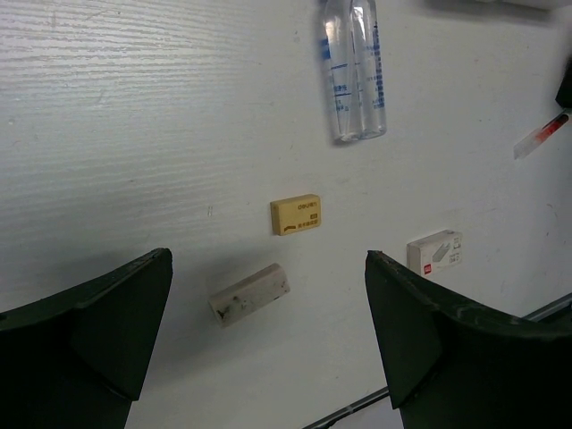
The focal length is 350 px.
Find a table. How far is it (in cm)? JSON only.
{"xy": [241, 241], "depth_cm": 23.3}
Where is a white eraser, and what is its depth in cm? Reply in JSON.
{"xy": [435, 252], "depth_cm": 30.8}
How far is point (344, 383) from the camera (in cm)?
31.1
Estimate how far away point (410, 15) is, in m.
0.260
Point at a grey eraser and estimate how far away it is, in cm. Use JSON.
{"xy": [250, 293], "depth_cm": 23.3}
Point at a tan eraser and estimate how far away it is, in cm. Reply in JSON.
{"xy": [296, 214], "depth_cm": 23.5}
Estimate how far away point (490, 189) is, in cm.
35.2
